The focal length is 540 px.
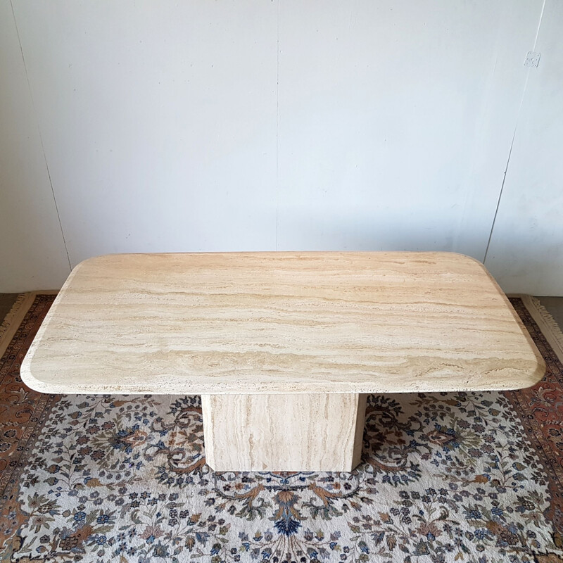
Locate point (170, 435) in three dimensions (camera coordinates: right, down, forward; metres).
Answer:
(-0.39, 0.54, 1.89)

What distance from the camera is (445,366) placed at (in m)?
1.38

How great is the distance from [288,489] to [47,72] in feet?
5.60

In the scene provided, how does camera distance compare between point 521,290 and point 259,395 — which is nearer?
point 259,395

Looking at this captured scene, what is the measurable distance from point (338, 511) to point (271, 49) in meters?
1.58

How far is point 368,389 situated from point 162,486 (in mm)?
797

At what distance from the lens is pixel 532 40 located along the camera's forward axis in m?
1.95

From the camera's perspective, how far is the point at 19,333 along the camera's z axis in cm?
231

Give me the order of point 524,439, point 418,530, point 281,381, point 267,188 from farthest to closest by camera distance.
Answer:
1. point 267,188
2. point 524,439
3. point 418,530
4. point 281,381

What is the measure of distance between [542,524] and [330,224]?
4.39ft

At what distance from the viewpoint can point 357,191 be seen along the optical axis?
226 centimetres

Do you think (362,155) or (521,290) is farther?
(521,290)

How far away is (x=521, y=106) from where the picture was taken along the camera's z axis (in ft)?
6.83

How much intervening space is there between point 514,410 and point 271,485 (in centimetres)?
94

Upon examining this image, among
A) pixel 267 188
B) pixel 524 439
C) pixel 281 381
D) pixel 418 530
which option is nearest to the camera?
pixel 281 381

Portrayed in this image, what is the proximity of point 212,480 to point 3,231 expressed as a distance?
147 centimetres

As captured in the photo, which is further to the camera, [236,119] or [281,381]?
[236,119]

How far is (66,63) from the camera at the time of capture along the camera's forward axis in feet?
6.51

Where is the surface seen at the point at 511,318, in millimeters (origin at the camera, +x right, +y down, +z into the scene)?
(663, 107, 1563)

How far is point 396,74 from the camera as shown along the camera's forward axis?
2.01 meters

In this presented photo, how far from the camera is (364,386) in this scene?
132 cm

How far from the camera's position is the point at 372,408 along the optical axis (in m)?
2.00

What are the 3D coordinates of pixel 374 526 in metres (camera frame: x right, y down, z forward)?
(0.27, 0.72, 1.59)
